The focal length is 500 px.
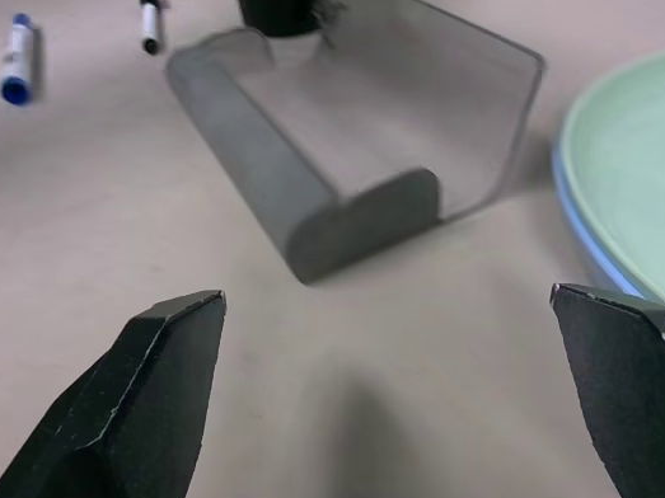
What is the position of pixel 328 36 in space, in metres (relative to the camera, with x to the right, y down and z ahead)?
(-0.002, -0.110, 0.257)

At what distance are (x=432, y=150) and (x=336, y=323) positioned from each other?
0.288 feet

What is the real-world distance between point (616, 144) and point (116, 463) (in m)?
0.20

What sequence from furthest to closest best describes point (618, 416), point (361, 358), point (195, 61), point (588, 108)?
point (195, 61)
point (588, 108)
point (361, 358)
point (618, 416)

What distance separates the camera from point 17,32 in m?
0.29

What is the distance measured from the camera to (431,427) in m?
0.13

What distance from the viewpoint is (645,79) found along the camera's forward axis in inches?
7.58

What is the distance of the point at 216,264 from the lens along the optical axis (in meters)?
0.17

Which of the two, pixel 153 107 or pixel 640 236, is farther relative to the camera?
pixel 153 107

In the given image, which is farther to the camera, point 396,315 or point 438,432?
point 396,315

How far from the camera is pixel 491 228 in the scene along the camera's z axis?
0.574ft

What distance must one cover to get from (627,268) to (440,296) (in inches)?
2.04

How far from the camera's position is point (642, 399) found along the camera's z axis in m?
0.07

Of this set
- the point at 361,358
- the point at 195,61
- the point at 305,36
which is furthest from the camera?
the point at 305,36

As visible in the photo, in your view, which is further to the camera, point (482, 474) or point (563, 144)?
point (563, 144)

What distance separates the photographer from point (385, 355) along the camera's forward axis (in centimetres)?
14.2

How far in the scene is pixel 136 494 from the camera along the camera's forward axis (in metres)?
0.06

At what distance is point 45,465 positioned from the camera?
5.5cm

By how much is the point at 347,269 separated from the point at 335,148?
0.06 m

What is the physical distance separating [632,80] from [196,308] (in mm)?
188

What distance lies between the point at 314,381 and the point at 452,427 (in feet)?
0.12

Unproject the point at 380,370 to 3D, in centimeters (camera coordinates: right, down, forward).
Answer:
(1.3, 3.4, 13.8)

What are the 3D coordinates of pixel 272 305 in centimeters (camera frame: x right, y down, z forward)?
(-1.9, 1.8, 15.8)
